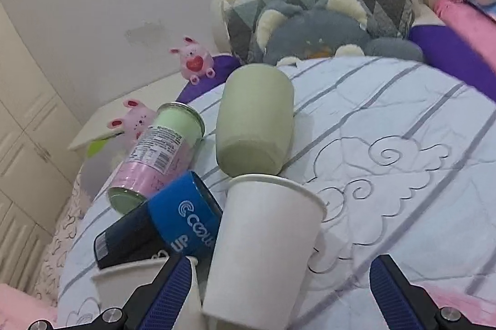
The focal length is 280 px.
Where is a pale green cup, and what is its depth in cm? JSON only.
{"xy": [255, 124], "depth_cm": 22.8}
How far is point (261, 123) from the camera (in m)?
0.23
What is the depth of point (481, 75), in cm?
45.8
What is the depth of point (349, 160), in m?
0.24
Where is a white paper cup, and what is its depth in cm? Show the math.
Location: (273, 217)
Endpoints: (216, 240), (306, 263)
Size in pixels = √((306 − 216)² + (263 − 240)²) = 93 px
Physical size ≈ 5.5 cm
Depth = focal length × physical size / size in pixels = 280 × 5.5 / 93 = 16.6 cm
